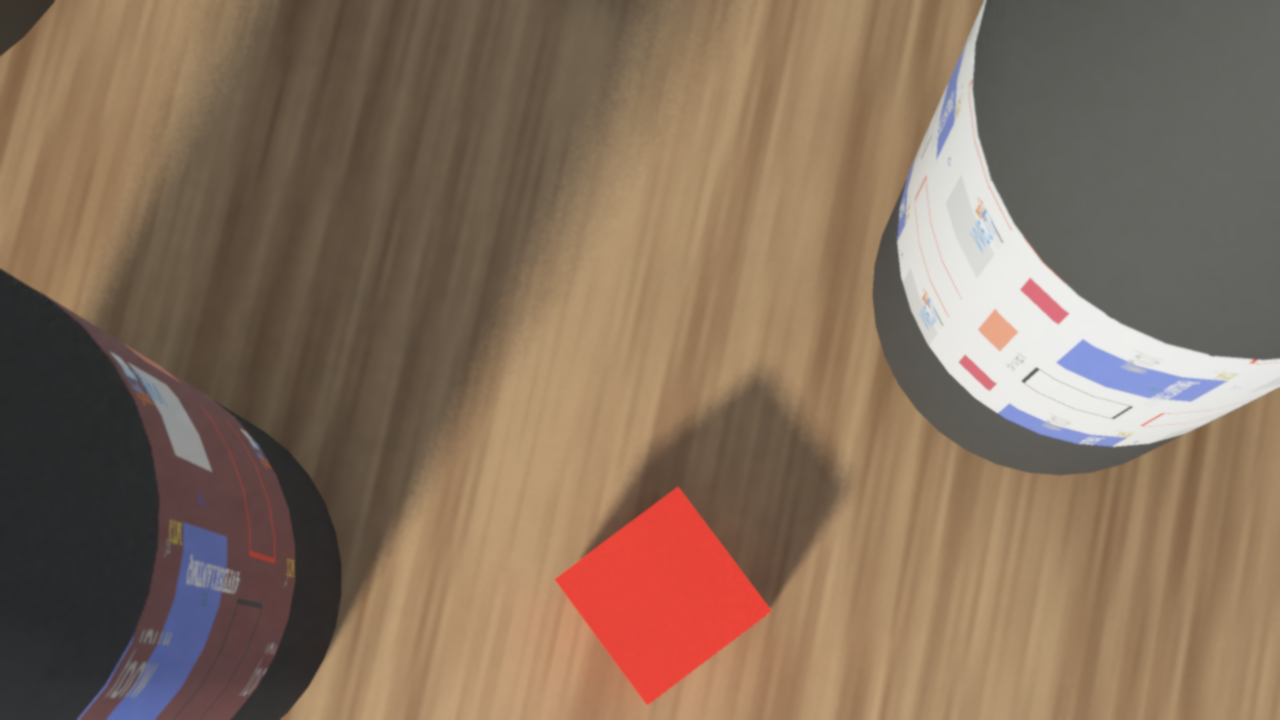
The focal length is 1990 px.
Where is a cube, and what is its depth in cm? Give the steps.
Pixel: (662, 596)
Edges: (616, 534), (709, 658)
Size in pixels = sqrt((709 - 616)^2 + (658 - 534)^2) = 155 px
True size: about 2.3 cm
Distance = focal length * true size / size in pixels = 1990 * 2.3 / 155 = 29.5 cm
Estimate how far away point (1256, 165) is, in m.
0.17
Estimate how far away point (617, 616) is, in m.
0.30
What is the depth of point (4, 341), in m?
0.18
